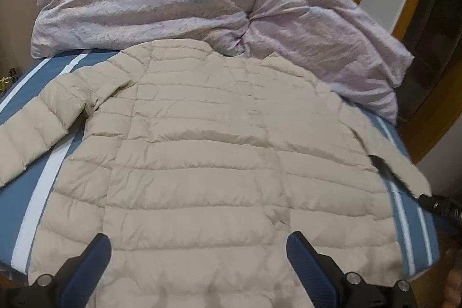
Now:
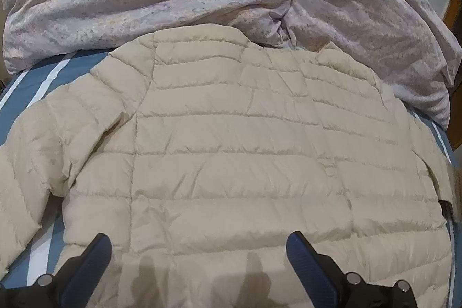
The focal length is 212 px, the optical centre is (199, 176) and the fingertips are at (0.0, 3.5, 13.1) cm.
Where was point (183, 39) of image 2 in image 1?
[170, 46]
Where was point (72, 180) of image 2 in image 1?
[97, 106]
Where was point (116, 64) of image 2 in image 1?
[126, 57]
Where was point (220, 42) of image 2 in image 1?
[193, 49]
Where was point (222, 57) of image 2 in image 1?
[193, 58]
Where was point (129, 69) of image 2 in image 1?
[135, 60]
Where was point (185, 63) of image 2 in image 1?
[169, 60]
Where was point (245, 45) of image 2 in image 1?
[209, 53]
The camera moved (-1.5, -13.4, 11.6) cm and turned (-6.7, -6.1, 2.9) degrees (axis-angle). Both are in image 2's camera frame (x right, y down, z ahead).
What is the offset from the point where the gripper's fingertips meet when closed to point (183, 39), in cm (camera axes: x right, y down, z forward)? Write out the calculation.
In image 1: (170, 46)
Lens distortion: too large to triangulate
Depth ≈ 25.0 cm
Right of the camera ≈ -2.2 cm
Down from the camera ≈ -19.3 cm
From the fingertips = (right, down, depth) − fingertips = (-2.2, -19.3, 25.0) − (0.0, 3.5, 13.1) = (-2.2, -22.8, 11.9) cm
Would the fingertips close on that exact spot? no
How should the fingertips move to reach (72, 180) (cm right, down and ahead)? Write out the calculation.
In image 1: (97, 106)
Lens distortion: too large to triangulate
Depth ≈ 16.7 cm
Right of the camera ≈ -11.6 cm
Down from the camera ≈ 0.3 cm
From the fingertips = (right, down, depth) − fingertips = (-11.6, 0.3, 16.7) − (0.0, 3.5, 13.1) = (-11.6, -3.2, 3.6) cm
Would the fingertips close on that exact spot? no
